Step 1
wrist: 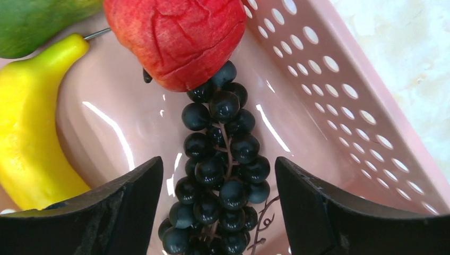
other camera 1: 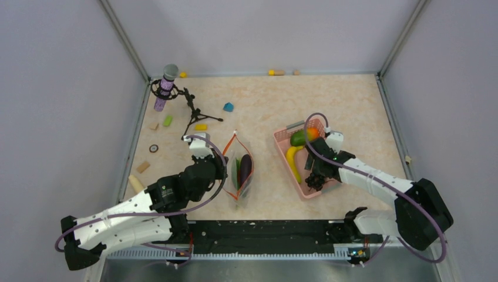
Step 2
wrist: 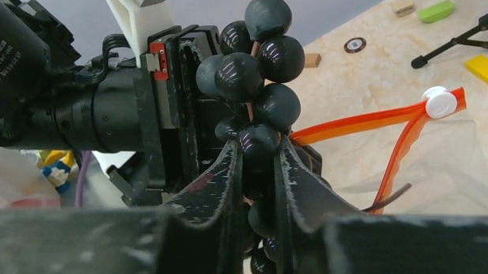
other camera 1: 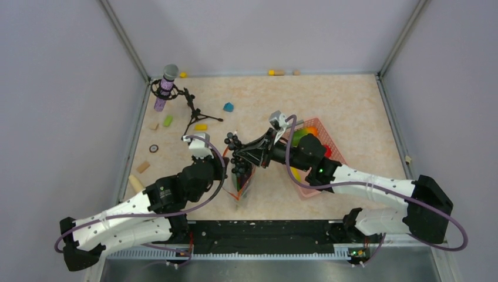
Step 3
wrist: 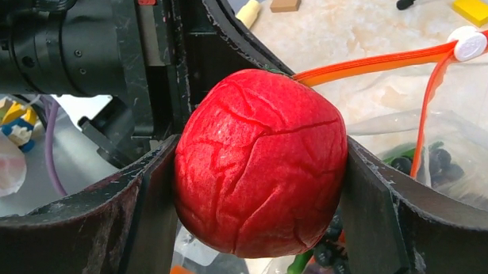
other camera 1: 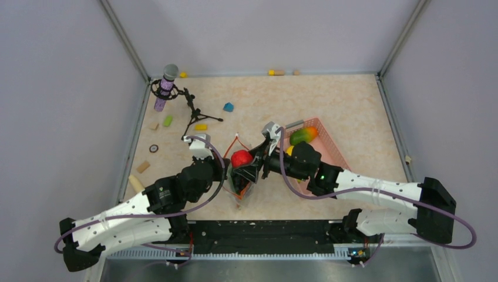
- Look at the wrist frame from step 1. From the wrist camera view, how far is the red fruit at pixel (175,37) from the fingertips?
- 80 mm
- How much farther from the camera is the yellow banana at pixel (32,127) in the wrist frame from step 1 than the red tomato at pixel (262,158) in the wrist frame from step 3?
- 32 mm
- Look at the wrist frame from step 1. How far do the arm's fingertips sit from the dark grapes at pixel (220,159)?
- 2 mm
